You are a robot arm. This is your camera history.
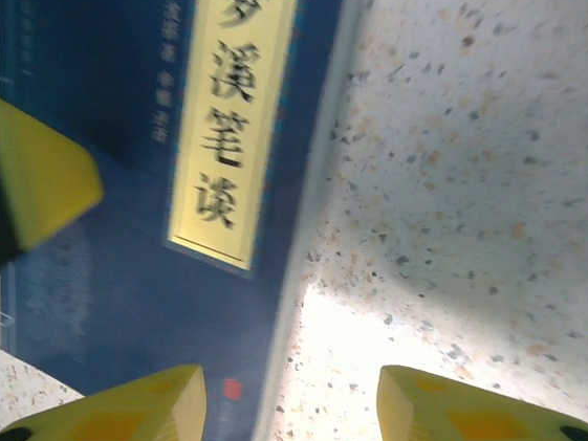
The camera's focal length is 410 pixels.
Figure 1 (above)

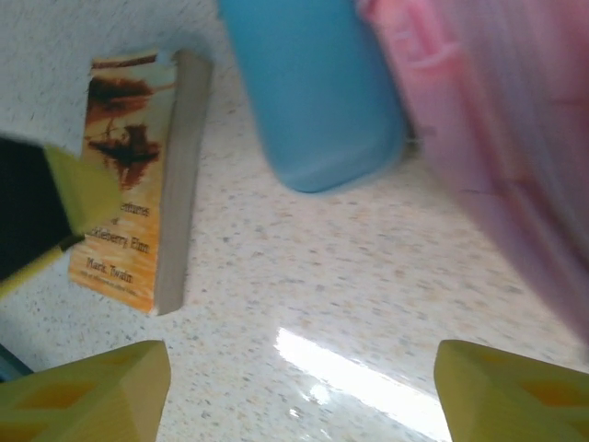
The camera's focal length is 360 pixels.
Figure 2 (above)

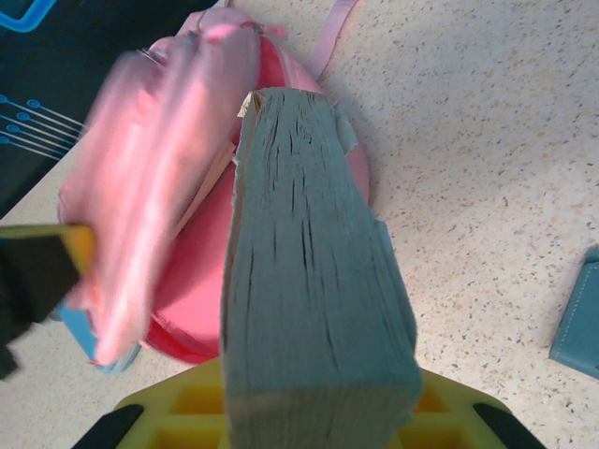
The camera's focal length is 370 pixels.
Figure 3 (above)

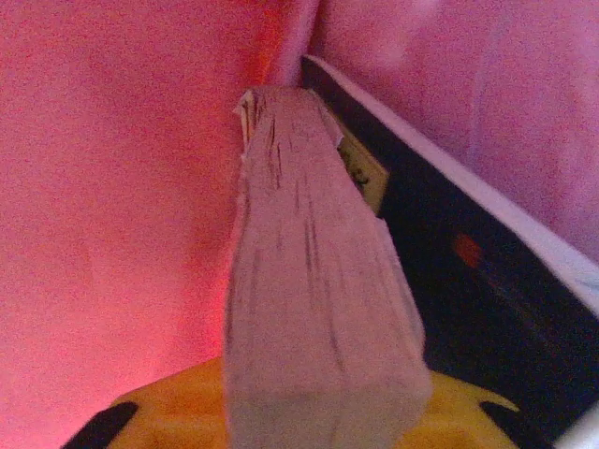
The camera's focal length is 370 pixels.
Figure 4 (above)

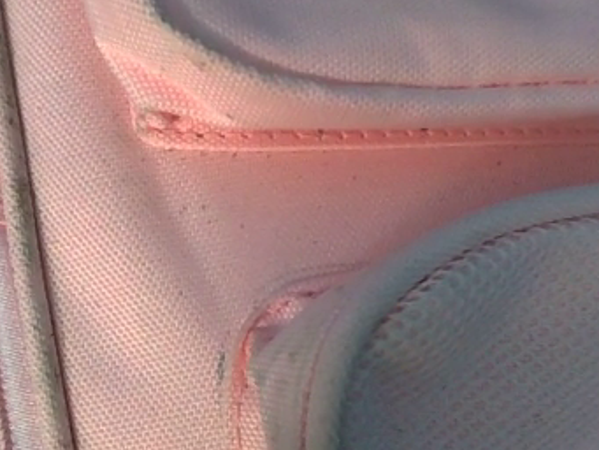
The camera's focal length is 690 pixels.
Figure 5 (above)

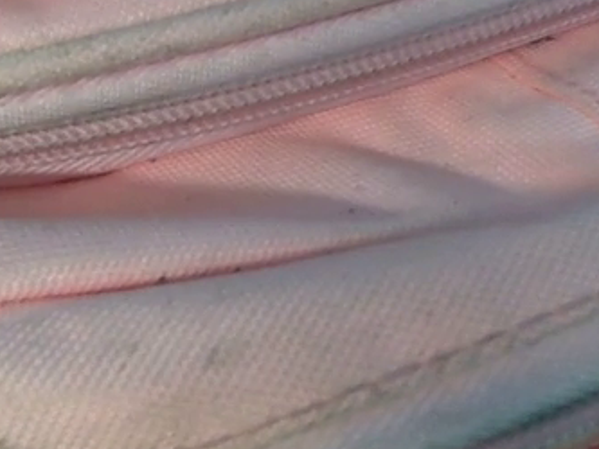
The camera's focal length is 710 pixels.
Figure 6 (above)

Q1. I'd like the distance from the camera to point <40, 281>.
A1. 0.076 m

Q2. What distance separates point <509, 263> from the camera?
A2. 0.076 m

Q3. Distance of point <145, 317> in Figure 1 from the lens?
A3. 0.142 m

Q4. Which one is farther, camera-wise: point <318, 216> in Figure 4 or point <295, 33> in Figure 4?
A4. point <295, 33> in Figure 4

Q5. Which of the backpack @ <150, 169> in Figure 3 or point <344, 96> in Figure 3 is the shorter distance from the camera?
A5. the backpack @ <150, 169> in Figure 3

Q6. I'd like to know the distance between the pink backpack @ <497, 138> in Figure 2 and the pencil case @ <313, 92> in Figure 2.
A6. 0.083 m

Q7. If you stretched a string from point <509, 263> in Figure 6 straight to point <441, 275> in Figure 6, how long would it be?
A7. 0.008 m

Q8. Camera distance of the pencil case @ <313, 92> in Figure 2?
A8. 0.170 m

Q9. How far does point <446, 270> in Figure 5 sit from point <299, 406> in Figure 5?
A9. 0.027 m

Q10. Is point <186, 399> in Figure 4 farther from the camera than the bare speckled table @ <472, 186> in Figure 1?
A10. nope

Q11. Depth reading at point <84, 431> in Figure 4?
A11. 0.056 m

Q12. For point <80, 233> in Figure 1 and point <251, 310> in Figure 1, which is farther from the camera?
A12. point <80, 233> in Figure 1

